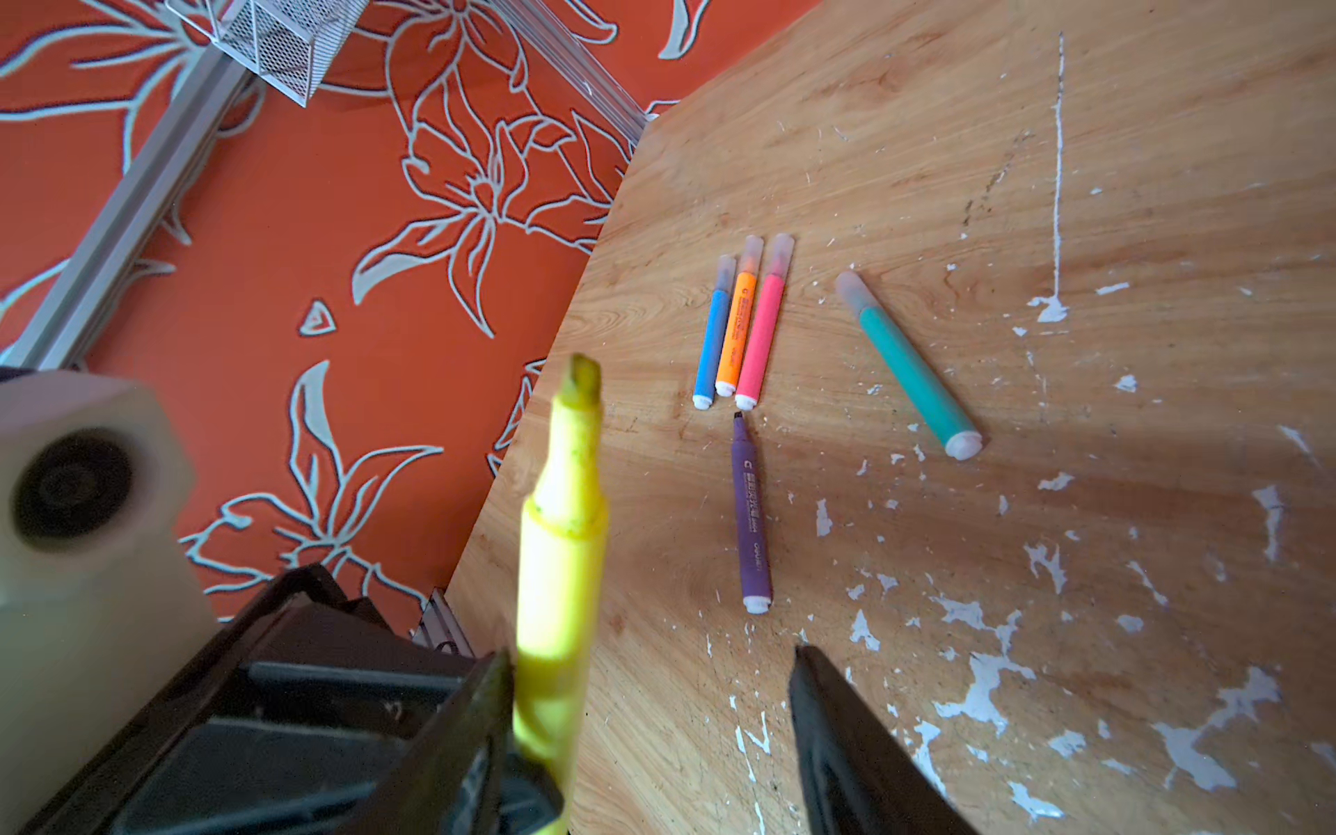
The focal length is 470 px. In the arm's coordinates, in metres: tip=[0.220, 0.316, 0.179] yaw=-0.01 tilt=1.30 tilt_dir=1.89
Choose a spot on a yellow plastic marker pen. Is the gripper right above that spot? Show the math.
Yellow plastic marker pen: pixel (563, 526)
Where the gripper would land: (647, 671)
Error right in the picture ~ 0.018 m (measured in the arm's xy plane; from this camera angle, the point appears left of the landing spot)
Error up in the picture ~ 0.013 m
Picture right, in the arm's axes = (cos(yaw), sin(yaw)) = (cos(-0.01), sin(-0.01)) = (1.000, -0.010)
Picture up, in the arm's axes = (-sin(yaw), cos(yaw)) = (0.010, 1.000)
Move = error right * picture right + error up * picture up = 0.018 * (1.000, -0.010) + 0.013 * (0.010, 1.000) = (0.018, 0.013) m
Goal = tip + move = (0.220, 0.316) + (0.018, 0.013) = (0.238, 0.329) m
Length of the move = sqrt(0.018**2 + 0.013**2) = 0.022 m
Lined up (within 0.02 m)? 0.022 >= 0.02, so no
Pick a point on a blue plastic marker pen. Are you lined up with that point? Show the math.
Blue plastic marker pen: pixel (712, 349)
Where the gripper would land: (647, 671)
Error right in the picture ~ -0.084 m (measured in the arm's xy plane; from this camera angle, the point appears right of the landing spot)
Error up in the picture ~ 0.245 m
Picture right, in the arm's axes = (cos(yaw), sin(yaw)) = (cos(-0.01), sin(-0.01)) = (1.000, -0.010)
Picture up, in the arm's axes = (-sin(yaw), cos(yaw)) = (0.010, 1.000)
Move = error right * picture right + error up * picture up = -0.084 * (1.000, -0.010) + 0.245 * (0.010, 1.000) = (-0.082, 0.246) m
Goal = tip + move = (0.220, 0.316) + (-0.082, 0.246) = (0.138, 0.562) m
Length of the move = sqrt((-0.082)**2 + 0.246**2) = 0.259 m
Lined up (within 0.02 m)? 0.259 >= 0.02, so no
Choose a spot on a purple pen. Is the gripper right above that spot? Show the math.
Purple pen: pixel (753, 563)
Where the gripper would land: (647, 671)
Error right in the picture ~ -0.076 m (measured in the arm's xy plane; from this camera angle, the point appears right of the landing spot)
Error up in the picture ~ 0.080 m
Picture right, in the arm's axes = (cos(yaw), sin(yaw)) = (cos(-0.01), sin(-0.01)) = (1.000, -0.010)
Picture up, in the arm's axes = (-sin(yaw), cos(yaw)) = (0.010, 1.000)
Move = error right * picture right + error up * picture up = -0.076 * (1.000, -0.010) + 0.080 * (0.010, 1.000) = (-0.075, 0.081) m
Goal = tip + move = (0.220, 0.316) + (-0.075, 0.081) = (0.145, 0.397) m
Length of the move = sqrt((-0.075)**2 + 0.081**2) = 0.110 m
Lined up (within 0.02 m)? 0.110 >= 0.02, so no
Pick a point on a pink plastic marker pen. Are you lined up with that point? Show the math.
Pink plastic marker pen: pixel (772, 288)
Where the gripper would land: (647, 671)
Error right in the picture ~ -0.024 m (measured in the arm's xy plane; from this camera angle, the point appears right of the landing spot)
Error up in the picture ~ 0.260 m
Picture right, in the arm's axes = (cos(yaw), sin(yaw)) = (cos(-0.01), sin(-0.01)) = (1.000, -0.010)
Picture up, in the arm's axes = (-sin(yaw), cos(yaw)) = (0.010, 1.000)
Move = error right * picture right + error up * picture up = -0.024 * (1.000, -0.010) + 0.260 * (0.010, 1.000) = (-0.021, 0.260) m
Goal = tip + move = (0.220, 0.316) + (-0.021, 0.260) = (0.199, 0.576) m
Length of the move = sqrt((-0.021)**2 + 0.260**2) = 0.261 m
Lined up (within 0.02 m)? 0.261 >= 0.02, so no
